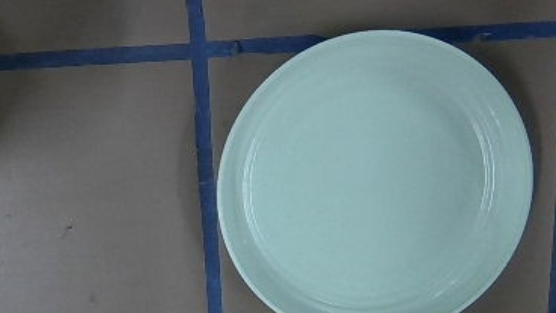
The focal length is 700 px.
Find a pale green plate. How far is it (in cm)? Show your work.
Location: (377, 169)
Opposite edges: (219, 185), (531, 185)
Size in the image = 531 − 219 = 312 px
Real size ≈ 20.1 cm
Depth = focal length × real size / size in the image = 700 × 20.1 / 312 = 45.1 cm
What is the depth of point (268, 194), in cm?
45.4
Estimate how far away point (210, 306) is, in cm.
48.5
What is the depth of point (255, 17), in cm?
43.6
